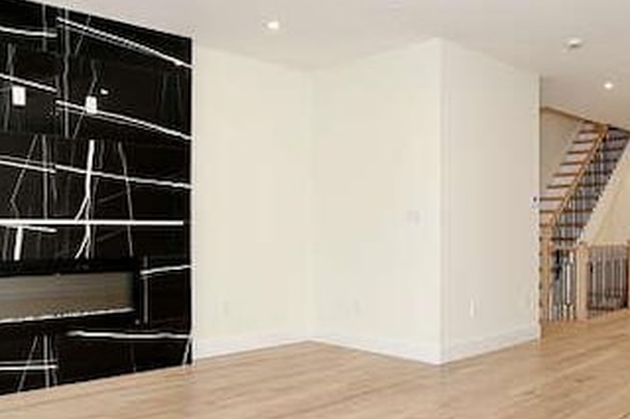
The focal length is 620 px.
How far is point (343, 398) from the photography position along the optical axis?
4.28 metres

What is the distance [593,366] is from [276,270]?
10.4ft

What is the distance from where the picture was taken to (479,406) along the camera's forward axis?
396 centimetres

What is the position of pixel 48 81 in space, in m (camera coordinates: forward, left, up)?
(4.97, 2.00, 0.96)

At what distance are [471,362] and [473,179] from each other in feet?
5.52

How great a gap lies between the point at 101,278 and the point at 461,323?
10.2 feet

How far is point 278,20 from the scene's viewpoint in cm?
509

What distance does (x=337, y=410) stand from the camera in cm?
399

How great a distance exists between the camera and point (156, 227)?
17.9ft

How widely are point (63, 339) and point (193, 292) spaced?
120cm

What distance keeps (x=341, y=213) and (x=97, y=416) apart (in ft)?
10.2

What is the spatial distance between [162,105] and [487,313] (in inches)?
139

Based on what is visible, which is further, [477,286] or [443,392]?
[477,286]

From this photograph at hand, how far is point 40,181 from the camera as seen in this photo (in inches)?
193

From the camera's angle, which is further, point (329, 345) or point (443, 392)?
point (329, 345)

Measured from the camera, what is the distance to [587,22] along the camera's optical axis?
16.0 ft

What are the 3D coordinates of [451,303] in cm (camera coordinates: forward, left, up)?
(544, -124, -85)

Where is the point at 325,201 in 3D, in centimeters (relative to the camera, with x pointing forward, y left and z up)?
(651, -13, 8)

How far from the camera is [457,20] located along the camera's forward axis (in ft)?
16.2

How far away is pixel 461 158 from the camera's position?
559 cm
